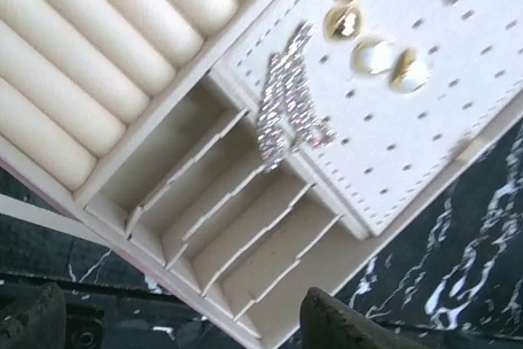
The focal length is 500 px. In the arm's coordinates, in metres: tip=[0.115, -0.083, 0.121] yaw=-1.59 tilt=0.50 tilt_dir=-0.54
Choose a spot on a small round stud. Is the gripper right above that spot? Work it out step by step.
Small round stud: pixel (374, 56)
Going straight down, the gripper lands at: (156, 245)
Error right in the image ≈ 0.076 m
Error up in the image ≈ 0.063 m
Image right, in the arm's axes = (cos(yaw), sin(yaw)) = (cos(-1.59), sin(-1.59)) = (-0.019, -1.000)
Image up, in the arm's axes = (-sin(yaw), cos(yaw)) = (1.000, -0.019)
Move = error right × image right + error up × image up = 0.076 × (-0.019, -1.000) + 0.063 × (1.000, -0.019) = (0.062, -0.077) m
Goal = tip + move = (0.115, -0.083) + (0.062, -0.077) = (0.177, -0.160) m
Length of the move = √(0.062² + (-0.077)²) = 0.099 m
Lined up (within 0.02 m)? 0.099 ≥ 0.02, so no
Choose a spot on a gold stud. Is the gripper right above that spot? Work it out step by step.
Gold stud: pixel (344, 18)
Going straight down, the gripper lands at: (156, 245)
Error right in the image ≈ 0.064 m
Error up in the image ≈ 0.075 m
Image right, in the arm's axes = (cos(yaw), sin(yaw)) = (cos(-1.59), sin(-1.59)) = (-0.019, -1.000)
Image up, in the arm's axes = (-sin(yaw), cos(yaw)) = (1.000, -0.019)
Move = error right × image right + error up × image up = 0.064 × (-0.019, -1.000) + 0.075 × (1.000, -0.019) = (0.074, -0.065) m
Goal = tip + move = (0.115, -0.083) + (0.074, -0.065) = (0.189, -0.148) m
Length of the move = √(0.074² + (-0.065)²) = 0.098 m
Lined up (within 0.02 m)? 0.098 ≥ 0.02, so no
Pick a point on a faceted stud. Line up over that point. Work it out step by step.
Faceted stud: pixel (411, 74)
Going straight down, the gripper lands at: (156, 245)
Error right in the image ≈ 0.091 m
Error up in the image ≈ 0.058 m
Image right, in the arm's axes = (cos(yaw), sin(yaw)) = (cos(-1.59), sin(-1.59)) = (-0.019, -1.000)
Image up, in the arm's axes = (-sin(yaw), cos(yaw)) = (1.000, -0.019)
Move = error right × image right + error up × image up = 0.091 × (-0.019, -1.000) + 0.058 × (1.000, -0.019) = (0.056, -0.092) m
Goal = tip + move = (0.115, -0.083) + (0.056, -0.092) = (0.171, -0.175) m
Length of the move = √(0.056² + (-0.092)²) = 0.108 m
Lined up already (within 0.02 m)? 0.108 ≥ 0.02, so no
